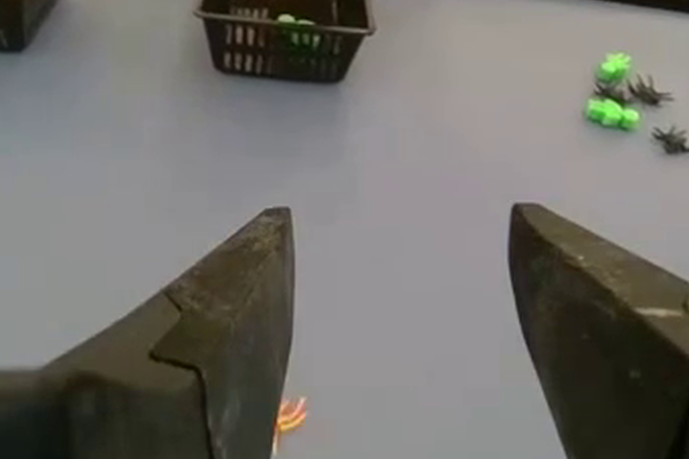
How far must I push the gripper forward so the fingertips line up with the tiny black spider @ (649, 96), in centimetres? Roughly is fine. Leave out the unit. 37
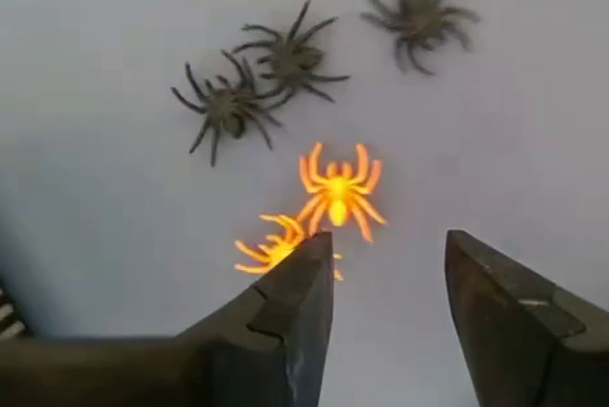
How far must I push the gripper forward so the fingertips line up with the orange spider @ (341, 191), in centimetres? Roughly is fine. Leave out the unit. 3
